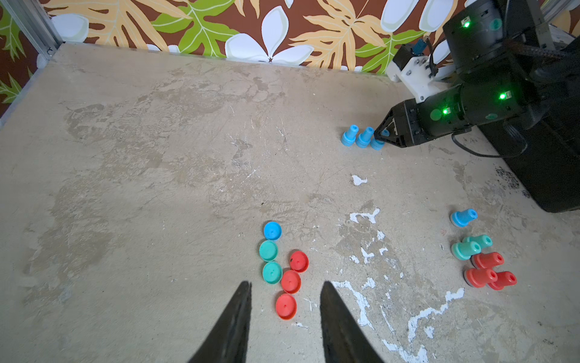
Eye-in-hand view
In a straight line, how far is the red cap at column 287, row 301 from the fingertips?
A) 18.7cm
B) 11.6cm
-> A
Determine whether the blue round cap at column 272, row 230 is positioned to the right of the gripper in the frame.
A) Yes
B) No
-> B
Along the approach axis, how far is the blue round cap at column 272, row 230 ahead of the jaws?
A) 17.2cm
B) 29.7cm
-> A
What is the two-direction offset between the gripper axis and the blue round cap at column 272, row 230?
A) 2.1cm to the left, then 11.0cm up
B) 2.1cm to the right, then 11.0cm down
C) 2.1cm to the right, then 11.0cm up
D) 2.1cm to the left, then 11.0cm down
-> D
